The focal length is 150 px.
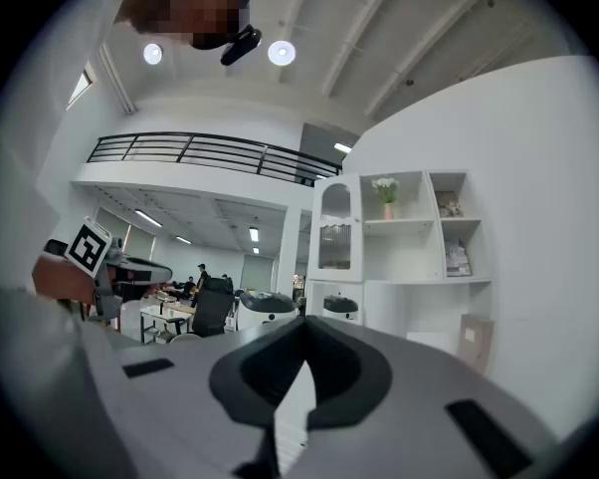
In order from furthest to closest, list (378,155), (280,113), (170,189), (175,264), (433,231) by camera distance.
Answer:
1. (175,264)
2. (280,113)
3. (170,189)
4. (378,155)
5. (433,231)

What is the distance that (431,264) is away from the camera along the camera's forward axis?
650 mm

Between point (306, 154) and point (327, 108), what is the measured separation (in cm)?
195.1

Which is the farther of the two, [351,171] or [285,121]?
[285,121]

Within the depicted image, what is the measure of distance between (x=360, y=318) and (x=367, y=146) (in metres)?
2.402

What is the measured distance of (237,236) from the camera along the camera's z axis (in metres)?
4.623

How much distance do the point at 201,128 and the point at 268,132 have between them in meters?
1.488

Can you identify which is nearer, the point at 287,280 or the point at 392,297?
the point at 392,297

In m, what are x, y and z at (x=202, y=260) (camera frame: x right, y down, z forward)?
(-4.006, 0.852, 5.602)

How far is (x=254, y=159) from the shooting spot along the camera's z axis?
256.6cm

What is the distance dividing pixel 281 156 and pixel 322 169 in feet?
2.925

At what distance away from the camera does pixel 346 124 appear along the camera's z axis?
130.36 inches

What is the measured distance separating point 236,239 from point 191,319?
3.352 metres

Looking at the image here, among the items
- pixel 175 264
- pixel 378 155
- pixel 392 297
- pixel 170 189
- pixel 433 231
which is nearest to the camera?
pixel 433 231

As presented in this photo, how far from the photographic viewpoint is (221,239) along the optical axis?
5196mm

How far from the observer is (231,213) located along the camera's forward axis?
3350 millimetres

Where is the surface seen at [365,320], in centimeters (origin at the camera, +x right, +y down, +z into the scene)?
(76.0, 93.9, 152.1)

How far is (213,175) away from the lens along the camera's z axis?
210.9 centimetres

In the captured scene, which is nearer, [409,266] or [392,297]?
[409,266]

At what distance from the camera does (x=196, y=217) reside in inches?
138.65

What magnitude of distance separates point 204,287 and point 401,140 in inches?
116.08

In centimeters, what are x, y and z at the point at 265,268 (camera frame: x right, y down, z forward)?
(-140.7, 117.7, 600.5)

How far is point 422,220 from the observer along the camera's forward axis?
2.079 ft
